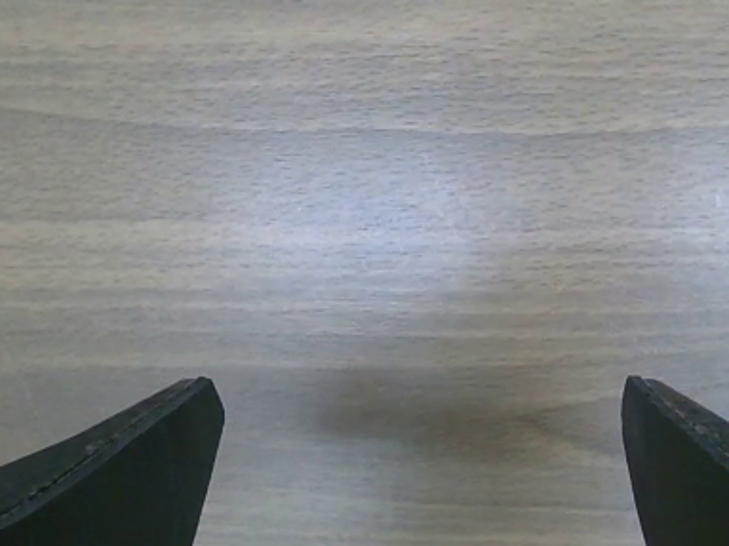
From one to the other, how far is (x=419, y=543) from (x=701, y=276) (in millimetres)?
107

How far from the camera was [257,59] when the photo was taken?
214mm

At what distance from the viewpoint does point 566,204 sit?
19.9 cm

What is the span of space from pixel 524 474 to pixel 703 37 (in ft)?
0.421

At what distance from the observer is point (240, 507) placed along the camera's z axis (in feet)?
0.701

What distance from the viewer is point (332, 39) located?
8.30 inches

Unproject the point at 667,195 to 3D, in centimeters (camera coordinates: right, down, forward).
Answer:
(8.2, -2.1, 19.4)

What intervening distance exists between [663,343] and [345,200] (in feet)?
0.313

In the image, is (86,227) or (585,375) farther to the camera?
(86,227)

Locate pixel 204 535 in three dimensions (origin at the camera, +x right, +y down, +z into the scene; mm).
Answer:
(-45, 75, 215)

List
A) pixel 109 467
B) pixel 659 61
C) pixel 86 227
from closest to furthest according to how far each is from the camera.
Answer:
pixel 109 467 < pixel 659 61 < pixel 86 227

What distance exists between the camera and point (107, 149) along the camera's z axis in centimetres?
22.2

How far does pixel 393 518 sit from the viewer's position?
0.206 metres

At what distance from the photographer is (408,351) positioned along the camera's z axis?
20.6 cm

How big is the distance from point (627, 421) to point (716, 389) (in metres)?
0.059

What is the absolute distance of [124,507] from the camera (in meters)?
0.112

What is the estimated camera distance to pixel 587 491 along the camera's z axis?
7.74 inches

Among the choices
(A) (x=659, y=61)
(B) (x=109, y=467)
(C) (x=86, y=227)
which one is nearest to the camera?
(B) (x=109, y=467)

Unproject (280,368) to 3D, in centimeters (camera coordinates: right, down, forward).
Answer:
(-2.3, 2.7, 21.2)

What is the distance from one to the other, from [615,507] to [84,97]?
18.8 cm

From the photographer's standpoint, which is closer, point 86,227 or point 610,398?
point 610,398

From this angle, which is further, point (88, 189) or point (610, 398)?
point (88, 189)

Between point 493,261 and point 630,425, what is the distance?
0.232 ft
